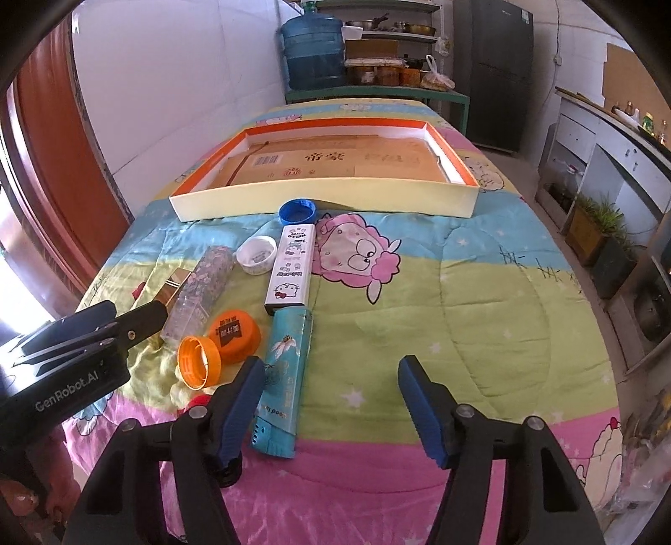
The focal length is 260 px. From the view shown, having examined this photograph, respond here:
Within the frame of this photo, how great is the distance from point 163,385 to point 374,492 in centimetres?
13.6

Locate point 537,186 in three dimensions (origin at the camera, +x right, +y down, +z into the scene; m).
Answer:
(1.427, -0.743, 1.261)

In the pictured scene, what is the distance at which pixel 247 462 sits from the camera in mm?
102

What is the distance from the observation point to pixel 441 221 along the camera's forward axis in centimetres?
20.3

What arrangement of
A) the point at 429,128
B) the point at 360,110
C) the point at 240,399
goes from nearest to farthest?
the point at 240,399
the point at 429,128
the point at 360,110

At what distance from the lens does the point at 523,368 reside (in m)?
0.118

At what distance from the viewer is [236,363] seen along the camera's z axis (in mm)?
137

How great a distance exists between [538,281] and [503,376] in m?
0.094

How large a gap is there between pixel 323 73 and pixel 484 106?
4.679 feet

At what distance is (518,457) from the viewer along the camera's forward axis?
0.051 m

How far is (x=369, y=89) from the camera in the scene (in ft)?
2.680

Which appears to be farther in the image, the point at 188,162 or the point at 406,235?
the point at 188,162

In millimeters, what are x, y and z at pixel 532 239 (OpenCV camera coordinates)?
(189, -51, 186)

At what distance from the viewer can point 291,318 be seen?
140 millimetres

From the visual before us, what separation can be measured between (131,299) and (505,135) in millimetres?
2475

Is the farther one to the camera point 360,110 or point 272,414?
point 360,110

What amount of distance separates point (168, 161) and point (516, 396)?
507 mm

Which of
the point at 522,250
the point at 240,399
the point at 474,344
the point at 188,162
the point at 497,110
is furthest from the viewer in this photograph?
the point at 497,110

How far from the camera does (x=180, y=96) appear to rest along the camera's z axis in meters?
0.296

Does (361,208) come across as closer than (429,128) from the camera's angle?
Yes

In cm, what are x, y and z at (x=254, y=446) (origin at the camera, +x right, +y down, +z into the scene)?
(-3.7, 7.2, 10.1)

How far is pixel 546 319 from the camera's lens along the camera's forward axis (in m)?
0.134

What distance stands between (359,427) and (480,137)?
2.314 meters
